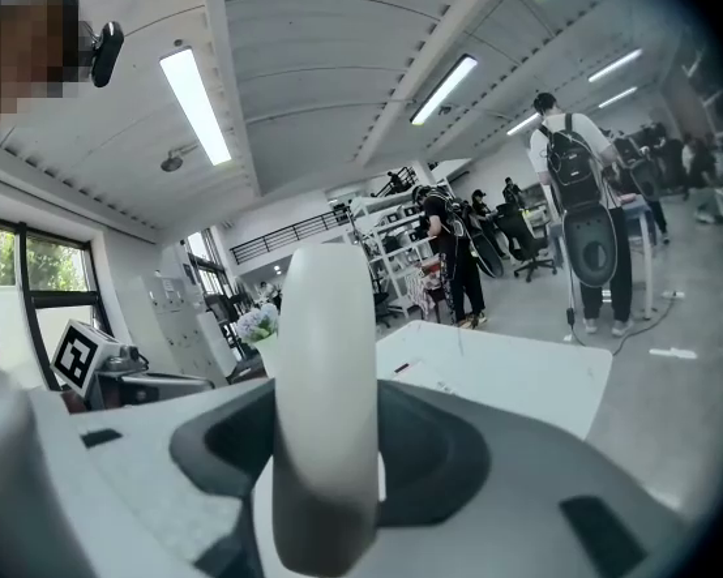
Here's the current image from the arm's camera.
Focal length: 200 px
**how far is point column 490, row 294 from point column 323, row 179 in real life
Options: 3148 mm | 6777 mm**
3148 mm

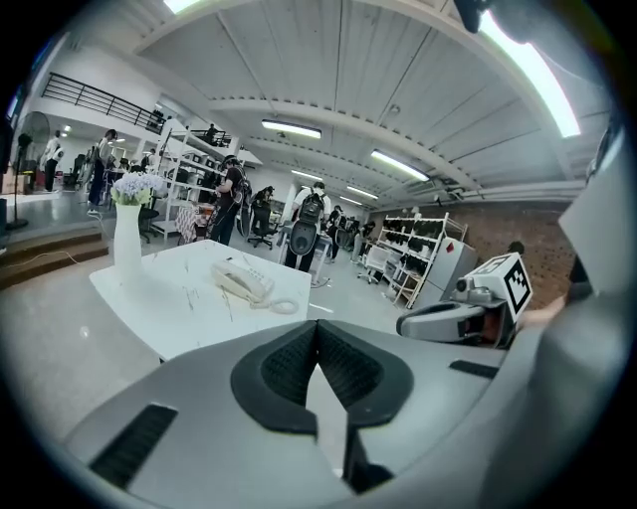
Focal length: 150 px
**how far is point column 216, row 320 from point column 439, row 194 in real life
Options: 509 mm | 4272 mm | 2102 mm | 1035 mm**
4272 mm

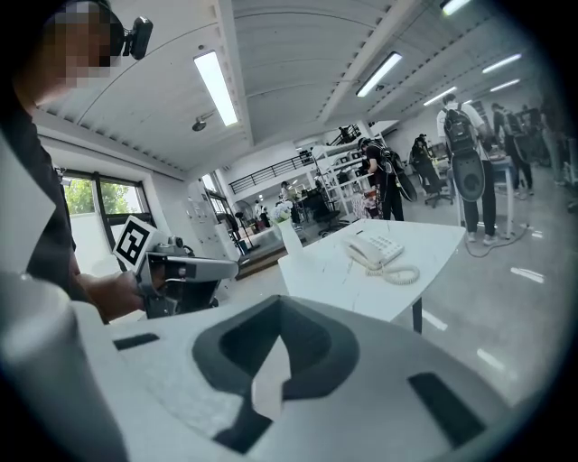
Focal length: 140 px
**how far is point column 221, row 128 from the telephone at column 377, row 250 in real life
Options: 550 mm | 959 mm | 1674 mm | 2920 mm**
2920 mm

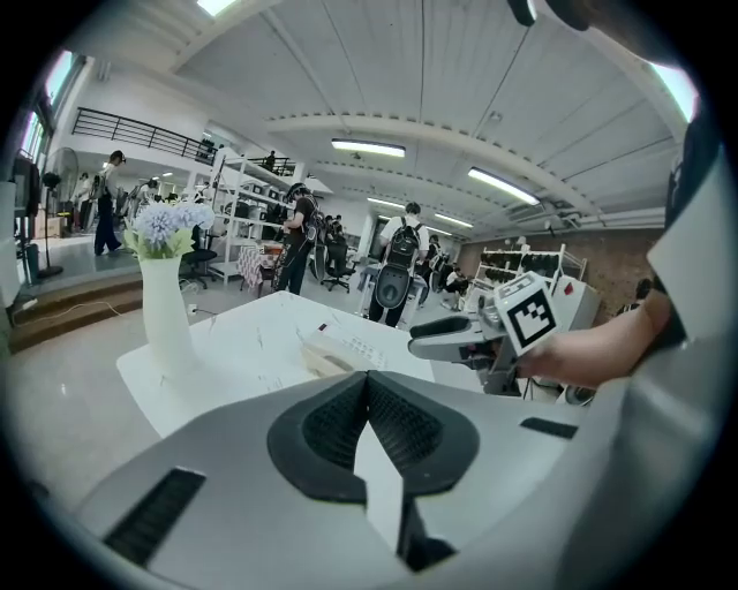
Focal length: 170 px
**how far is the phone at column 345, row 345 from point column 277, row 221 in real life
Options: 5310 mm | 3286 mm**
3286 mm

